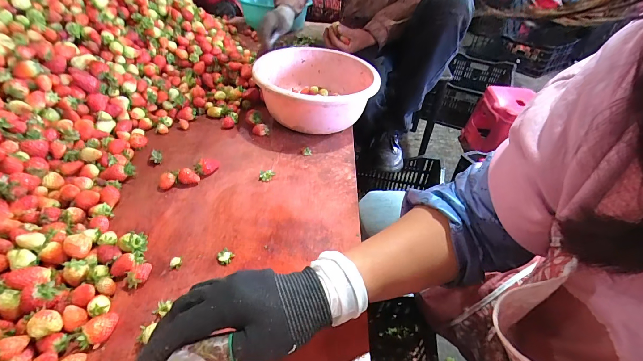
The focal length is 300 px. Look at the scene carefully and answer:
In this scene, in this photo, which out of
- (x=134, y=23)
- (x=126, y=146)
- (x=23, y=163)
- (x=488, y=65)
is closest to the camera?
(x=23, y=163)

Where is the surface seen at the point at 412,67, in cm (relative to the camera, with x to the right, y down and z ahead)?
(28.0, -34.8, 94.0)

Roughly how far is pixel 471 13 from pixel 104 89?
842mm

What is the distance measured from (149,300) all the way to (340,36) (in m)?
0.780

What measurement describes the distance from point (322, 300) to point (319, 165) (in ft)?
1.136

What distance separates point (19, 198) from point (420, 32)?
0.948m

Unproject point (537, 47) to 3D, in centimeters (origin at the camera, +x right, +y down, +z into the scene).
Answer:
(151.0, -93.2, 212.9)

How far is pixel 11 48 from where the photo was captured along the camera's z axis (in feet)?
1.551

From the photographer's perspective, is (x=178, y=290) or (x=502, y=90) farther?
(x=502, y=90)

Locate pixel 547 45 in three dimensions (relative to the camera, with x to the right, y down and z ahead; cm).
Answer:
(157.4, -93.9, 212.3)

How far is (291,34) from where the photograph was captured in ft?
3.640

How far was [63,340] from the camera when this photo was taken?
0.297 meters

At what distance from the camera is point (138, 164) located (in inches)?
20.91

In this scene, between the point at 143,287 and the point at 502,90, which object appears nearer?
the point at 143,287

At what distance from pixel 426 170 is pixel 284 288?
2.842 ft

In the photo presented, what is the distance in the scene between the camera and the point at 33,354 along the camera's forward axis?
0.284 metres

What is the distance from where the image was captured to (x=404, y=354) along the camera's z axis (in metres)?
0.609

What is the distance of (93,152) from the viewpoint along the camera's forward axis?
0.472m

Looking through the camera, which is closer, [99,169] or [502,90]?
[99,169]

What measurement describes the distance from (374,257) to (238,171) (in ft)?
1.081

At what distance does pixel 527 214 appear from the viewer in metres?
0.252

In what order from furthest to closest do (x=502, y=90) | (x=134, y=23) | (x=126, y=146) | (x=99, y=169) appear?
(x=502, y=90), (x=134, y=23), (x=126, y=146), (x=99, y=169)

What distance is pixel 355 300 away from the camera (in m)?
0.266
